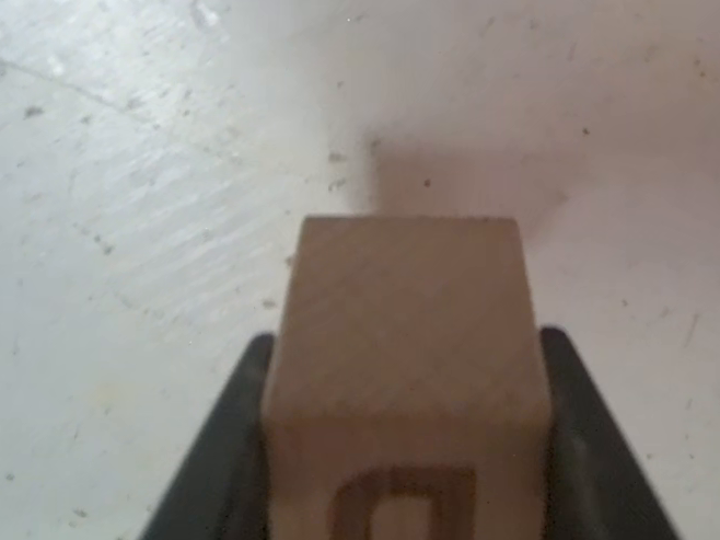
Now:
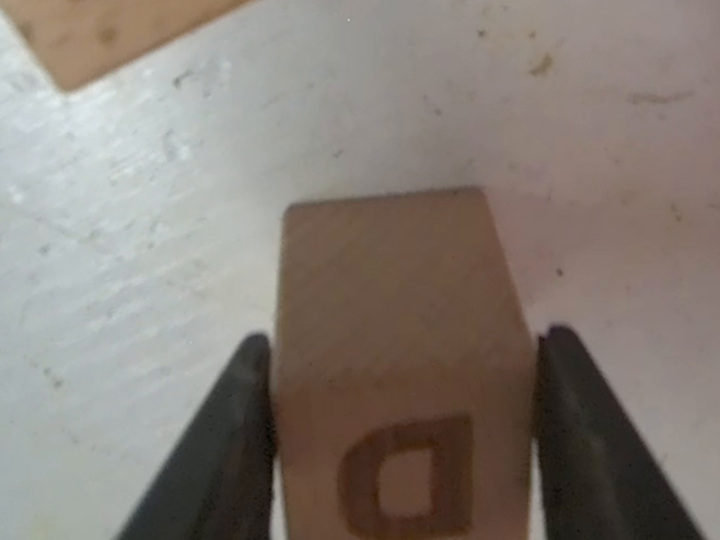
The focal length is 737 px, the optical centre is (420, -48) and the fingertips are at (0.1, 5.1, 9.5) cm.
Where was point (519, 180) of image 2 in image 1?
[540, 38]
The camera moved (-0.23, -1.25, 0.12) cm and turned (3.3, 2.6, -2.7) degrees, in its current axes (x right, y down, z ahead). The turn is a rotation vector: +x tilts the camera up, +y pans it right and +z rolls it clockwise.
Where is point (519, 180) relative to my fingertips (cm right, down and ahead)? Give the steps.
Same point in image 1: (540, 38)
Lens distortion: small, but non-square pixels can throw off triangulation
Depth by eye ≈ 11.0 cm
Right of the camera ≈ 1.5 cm
Down from the camera ≈ 3.2 cm
From the fingertips = (right, down, depth) - fingertips = (1.5, 3.2, 11.0) - (0.1, 5.1, 9.5) = (1.4, -1.9, 1.5) cm
Between the fingers? no
